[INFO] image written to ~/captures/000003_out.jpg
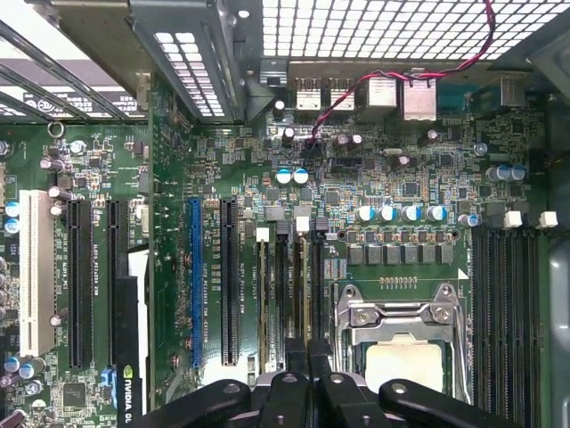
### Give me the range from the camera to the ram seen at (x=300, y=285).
The scene depth at the ram seen at (x=300, y=285) is 19.6 cm.

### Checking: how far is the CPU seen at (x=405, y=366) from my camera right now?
The CPU seen at (x=405, y=366) lies at roughly 19.5 cm from the camera.

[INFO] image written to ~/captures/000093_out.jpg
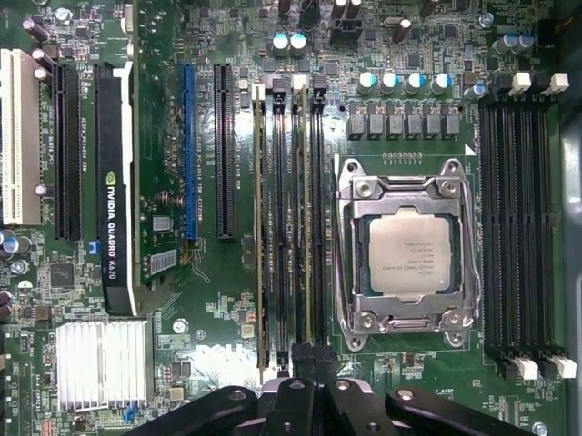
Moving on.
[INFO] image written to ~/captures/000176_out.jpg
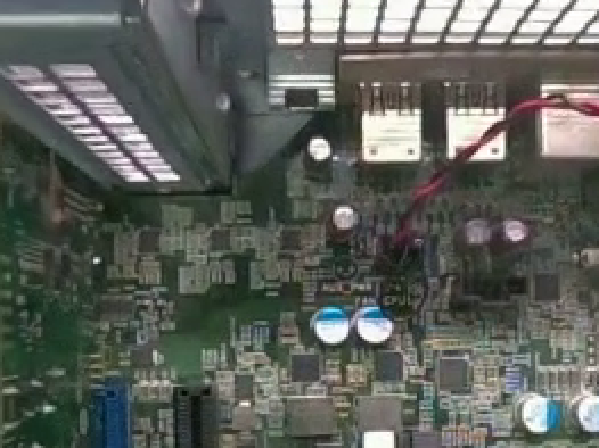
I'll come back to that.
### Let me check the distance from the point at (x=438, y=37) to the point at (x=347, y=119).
From the point at (x=438, y=37) to the point at (x=347, y=119) it is 3.8 cm.

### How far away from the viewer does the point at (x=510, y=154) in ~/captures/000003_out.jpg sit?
The depth of the point at (x=510, y=154) in ~/captures/000003_out.jpg is 20.7 cm.

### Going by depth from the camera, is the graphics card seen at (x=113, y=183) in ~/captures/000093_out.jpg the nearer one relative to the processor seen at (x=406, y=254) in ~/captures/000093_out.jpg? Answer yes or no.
Yes.

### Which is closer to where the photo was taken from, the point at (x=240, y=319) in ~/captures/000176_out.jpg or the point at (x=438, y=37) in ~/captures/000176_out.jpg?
Measured from the camera, the closer of the point at (x=240, y=319) in ~/captures/000176_out.jpg and the point at (x=438, y=37) in ~/captures/000176_out.jpg is the point at (x=438, y=37) in ~/captures/000176_out.jpg.

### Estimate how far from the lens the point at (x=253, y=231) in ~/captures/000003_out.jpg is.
Seen from the camera, the point at (x=253, y=231) in ~/captures/000003_out.jpg lies at a depth of 19.9 cm.

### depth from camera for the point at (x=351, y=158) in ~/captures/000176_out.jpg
The z-distance from the camera to the point at (x=351, y=158) in ~/captures/000176_out.jpg is 20.6 cm.

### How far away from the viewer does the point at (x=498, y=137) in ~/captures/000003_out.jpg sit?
The distance from the camera to the point at (x=498, y=137) in ~/captures/000003_out.jpg is 20.7 cm.

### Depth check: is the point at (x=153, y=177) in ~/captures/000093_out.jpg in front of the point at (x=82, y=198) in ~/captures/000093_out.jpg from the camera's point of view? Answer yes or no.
Yes.

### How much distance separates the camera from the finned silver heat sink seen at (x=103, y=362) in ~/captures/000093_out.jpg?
The finned silver heat sink seen at (x=103, y=362) in ~/captures/000093_out.jpg lies at roughly 17.9 cm from the camera.

